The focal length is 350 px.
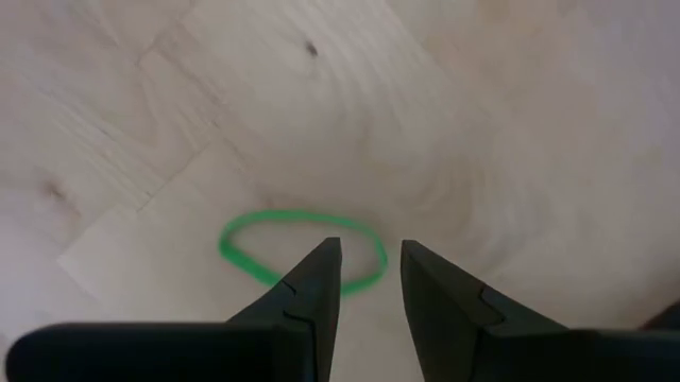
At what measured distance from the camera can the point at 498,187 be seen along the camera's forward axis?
14.5 cm

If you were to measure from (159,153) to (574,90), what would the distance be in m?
0.174

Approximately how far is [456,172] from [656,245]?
0.298 ft

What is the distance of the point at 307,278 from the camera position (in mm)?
75

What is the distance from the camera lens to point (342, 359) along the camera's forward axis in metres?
0.159

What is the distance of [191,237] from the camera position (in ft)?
0.505

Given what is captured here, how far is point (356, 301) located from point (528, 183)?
0.090m

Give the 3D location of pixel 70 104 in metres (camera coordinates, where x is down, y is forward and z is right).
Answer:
(-0.038, 0.147, -0.117)

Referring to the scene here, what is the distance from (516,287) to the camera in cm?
15.1

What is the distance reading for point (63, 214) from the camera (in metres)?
0.155

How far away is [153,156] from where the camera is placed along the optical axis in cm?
14.9

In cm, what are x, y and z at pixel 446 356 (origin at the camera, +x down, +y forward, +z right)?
(3.5, 7.4, 2.2)

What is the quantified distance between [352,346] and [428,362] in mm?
81

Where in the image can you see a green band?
(301, 246)

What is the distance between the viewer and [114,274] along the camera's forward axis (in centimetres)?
15.8
